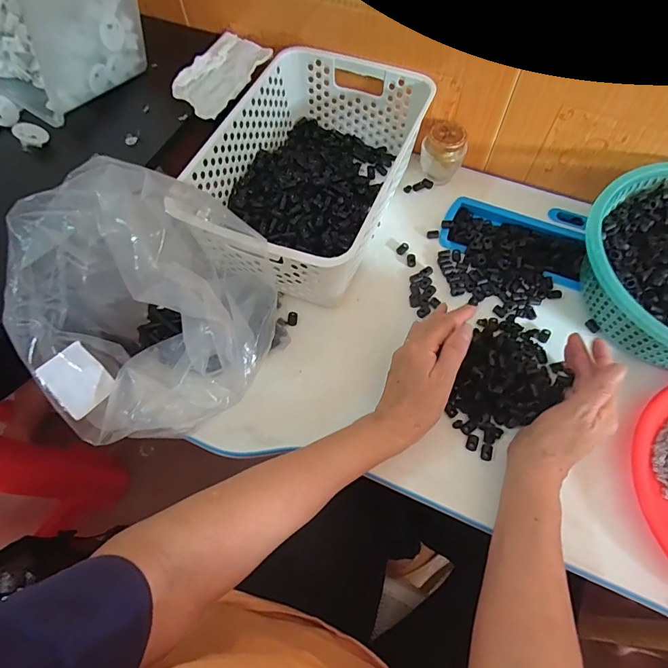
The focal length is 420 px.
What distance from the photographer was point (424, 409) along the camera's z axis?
377 millimetres

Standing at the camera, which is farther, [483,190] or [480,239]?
[483,190]

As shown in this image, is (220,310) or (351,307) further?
(351,307)

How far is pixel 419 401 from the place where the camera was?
0.377m

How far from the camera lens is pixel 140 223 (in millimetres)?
313

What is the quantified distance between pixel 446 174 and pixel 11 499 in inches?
51.72

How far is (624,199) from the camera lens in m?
0.491

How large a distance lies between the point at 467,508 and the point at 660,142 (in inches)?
18.51

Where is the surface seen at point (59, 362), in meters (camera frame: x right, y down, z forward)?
(-0.251, 0.026, 0.387)

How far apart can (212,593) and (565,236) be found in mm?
567

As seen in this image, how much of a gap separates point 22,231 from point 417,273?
0.402 m

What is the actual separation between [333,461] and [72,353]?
0.864 feet

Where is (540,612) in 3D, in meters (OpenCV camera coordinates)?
(0.147, 0.198, 0.302)

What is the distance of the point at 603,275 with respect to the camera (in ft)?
1.375

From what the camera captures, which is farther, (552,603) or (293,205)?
(293,205)

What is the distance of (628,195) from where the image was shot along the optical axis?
491mm

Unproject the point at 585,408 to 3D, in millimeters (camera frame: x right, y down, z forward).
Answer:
(212, 63, 358)

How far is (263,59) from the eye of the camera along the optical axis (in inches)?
22.03

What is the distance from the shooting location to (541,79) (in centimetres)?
49.5

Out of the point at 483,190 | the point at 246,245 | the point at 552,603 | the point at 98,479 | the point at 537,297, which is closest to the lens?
the point at 552,603

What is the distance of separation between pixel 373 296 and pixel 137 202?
282mm

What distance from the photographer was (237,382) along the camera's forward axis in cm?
36.7

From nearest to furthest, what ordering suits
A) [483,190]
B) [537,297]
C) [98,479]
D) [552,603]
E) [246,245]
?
1. [552,603]
2. [246,245]
3. [537,297]
4. [483,190]
5. [98,479]
